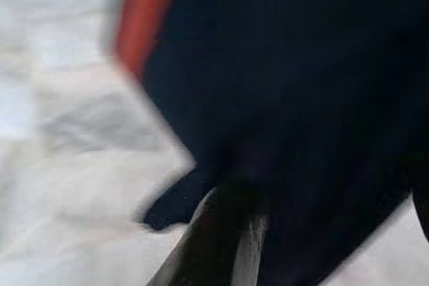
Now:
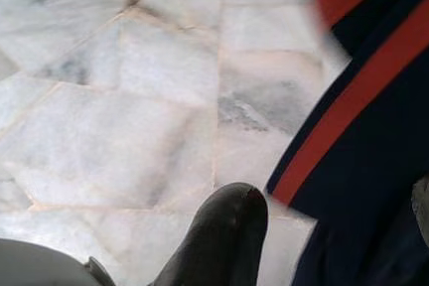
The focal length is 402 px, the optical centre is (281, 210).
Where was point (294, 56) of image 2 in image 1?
[114, 66]
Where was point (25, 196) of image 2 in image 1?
out of view
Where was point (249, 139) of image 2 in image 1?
[85, 162]
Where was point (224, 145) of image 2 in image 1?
[59, 173]
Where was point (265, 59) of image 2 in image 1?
[83, 74]
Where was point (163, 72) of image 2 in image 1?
out of view
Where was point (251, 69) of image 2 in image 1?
[70, 87]
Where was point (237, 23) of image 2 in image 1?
[42, 40]
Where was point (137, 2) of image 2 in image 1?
out of view
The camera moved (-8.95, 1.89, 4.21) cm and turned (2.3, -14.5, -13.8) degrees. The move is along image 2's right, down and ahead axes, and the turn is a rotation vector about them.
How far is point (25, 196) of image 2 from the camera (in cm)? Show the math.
In image 1: out of view, so can't triangulate
Estimated depth ≈ 79.5 cm
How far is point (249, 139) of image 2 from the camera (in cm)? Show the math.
In image 1: (85, 162)
Lens distortion: small
Corrected for the turn = (85, 162) rotated by (-2.3, 14.5, 13.8) degrees = (212, 151)
Parallax in x = 212 - 249 = -37 px
Pixels from centre = 212 - 281 = -69 px
Depth = (focal length · move right - pixels from centre · move ahead) / parallax = (402 · (-8.95) - (-69) · 4.21) / (-37) = (-3597.9 - (-290.49)) / (-37) = -3307.41 / (-37) = 89.4 cm
